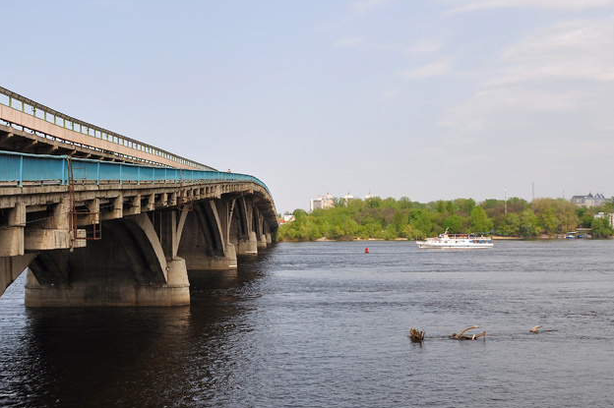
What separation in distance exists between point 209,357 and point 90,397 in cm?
817

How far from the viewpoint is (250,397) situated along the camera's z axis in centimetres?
2546

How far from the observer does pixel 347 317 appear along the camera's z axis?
4521cm

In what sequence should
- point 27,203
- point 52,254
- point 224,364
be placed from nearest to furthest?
point 27,203 → point 224,364 → point 52,254

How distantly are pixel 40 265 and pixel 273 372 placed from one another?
2003 cm

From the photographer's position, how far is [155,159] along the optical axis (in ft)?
212

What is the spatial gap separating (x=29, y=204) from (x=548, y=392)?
18.5 meters

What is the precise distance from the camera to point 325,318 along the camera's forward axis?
44.8 m

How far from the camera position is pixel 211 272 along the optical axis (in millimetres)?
77824

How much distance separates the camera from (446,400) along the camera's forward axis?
25062 millimetres

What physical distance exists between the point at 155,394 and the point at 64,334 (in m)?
12.9

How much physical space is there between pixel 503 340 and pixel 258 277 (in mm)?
40424

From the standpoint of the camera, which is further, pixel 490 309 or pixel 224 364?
pixel 490 309

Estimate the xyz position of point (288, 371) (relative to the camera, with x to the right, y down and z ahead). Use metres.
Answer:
(-0.73, 6.75, 29.61)

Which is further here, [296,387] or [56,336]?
[56,336]

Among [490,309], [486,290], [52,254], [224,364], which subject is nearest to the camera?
[224,364]

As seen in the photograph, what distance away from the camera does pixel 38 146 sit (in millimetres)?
31485

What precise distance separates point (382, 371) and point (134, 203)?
42.6 ft

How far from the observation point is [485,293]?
5966cm

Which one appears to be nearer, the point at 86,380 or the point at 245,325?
the point at 86,380

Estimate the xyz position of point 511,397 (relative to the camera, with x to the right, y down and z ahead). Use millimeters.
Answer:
(6989, 6646, 25458)

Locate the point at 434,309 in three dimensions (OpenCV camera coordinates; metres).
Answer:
(8.46, 7.01, 49.34)

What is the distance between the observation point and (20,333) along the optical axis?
120ft
